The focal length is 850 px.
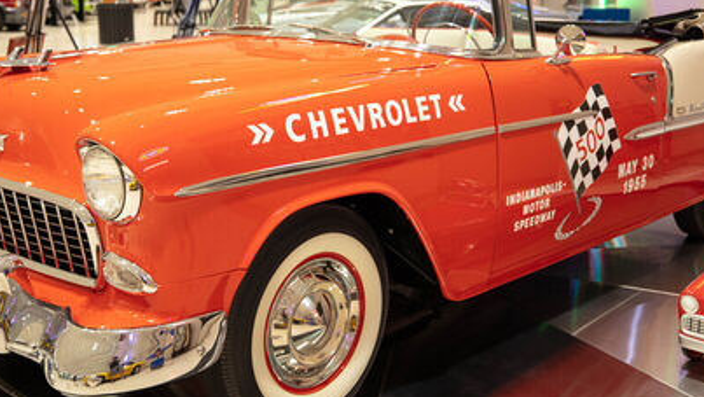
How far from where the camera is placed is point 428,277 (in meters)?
2.80

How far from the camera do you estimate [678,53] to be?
3775 millimetres

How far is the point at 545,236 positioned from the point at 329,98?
1.15 m

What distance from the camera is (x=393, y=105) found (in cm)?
251

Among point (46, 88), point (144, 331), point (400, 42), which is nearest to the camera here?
point (144, 331)

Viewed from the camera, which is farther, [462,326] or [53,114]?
[462,326]

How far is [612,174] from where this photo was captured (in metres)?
3.36

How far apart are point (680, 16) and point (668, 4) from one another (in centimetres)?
575

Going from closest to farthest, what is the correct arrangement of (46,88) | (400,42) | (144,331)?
1. (144,331)
2. (46,88)
3. (400,42)

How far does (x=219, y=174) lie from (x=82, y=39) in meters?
14.4

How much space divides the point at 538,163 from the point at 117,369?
163cm

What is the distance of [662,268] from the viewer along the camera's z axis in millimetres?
4084

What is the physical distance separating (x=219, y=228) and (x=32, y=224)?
60cm

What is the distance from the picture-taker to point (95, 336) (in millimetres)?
2055

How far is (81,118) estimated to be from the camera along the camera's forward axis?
222 centimetres

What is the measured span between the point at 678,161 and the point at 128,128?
262 cm

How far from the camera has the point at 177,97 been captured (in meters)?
2.26

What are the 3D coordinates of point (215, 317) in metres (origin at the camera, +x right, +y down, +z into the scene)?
(-0.35, 0.30, 2.15)

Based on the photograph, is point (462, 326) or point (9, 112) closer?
point (9, 112)

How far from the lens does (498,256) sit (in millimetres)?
2934

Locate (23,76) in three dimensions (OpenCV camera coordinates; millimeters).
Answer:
(-1021, -380, 2606)

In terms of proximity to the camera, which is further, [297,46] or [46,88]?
[297,46]

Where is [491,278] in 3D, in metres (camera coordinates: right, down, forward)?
(0.48, 0.28, 2.95)
